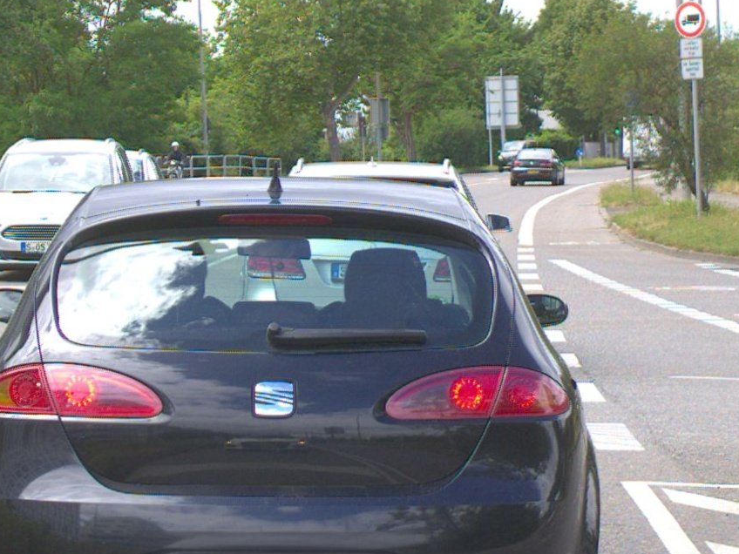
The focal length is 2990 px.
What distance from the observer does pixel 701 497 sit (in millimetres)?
13595

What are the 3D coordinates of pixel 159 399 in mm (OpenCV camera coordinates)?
(-508, 294, 7237)

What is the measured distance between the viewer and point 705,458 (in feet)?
50.5

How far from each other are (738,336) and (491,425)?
60.6 feet

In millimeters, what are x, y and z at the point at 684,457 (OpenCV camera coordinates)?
(1615, 921, 15402)

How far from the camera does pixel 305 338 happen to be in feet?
25.5

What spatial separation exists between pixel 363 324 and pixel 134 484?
1799 millimetres

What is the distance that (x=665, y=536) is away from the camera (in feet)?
40.0

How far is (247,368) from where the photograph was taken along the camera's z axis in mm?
7272

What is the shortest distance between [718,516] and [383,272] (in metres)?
4.44

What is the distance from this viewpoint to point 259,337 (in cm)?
765

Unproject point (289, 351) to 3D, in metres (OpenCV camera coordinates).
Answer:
(-0.21, 0.19, 7.71)

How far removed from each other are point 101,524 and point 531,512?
3.42 feet

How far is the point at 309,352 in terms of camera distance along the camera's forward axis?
7844 mm

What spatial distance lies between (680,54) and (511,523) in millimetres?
43128

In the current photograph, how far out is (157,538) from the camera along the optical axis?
714cm

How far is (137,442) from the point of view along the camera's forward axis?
23.7 feet
